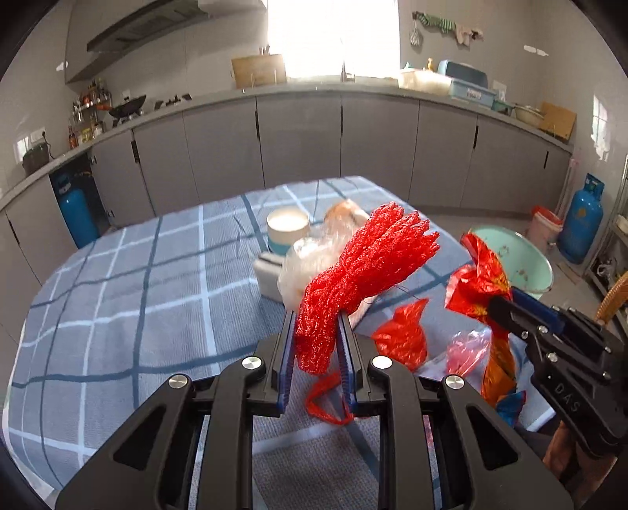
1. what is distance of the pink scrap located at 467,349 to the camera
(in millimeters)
Approx. 201 mm
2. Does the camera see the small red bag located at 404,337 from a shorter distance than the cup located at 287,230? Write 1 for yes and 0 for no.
1
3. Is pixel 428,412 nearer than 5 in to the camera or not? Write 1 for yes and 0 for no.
1
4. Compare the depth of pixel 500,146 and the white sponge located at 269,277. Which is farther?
Pixel 500,146
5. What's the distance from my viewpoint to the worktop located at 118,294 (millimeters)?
Approx. 296 mm
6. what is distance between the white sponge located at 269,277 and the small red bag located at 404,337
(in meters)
Approx. 0.157 m
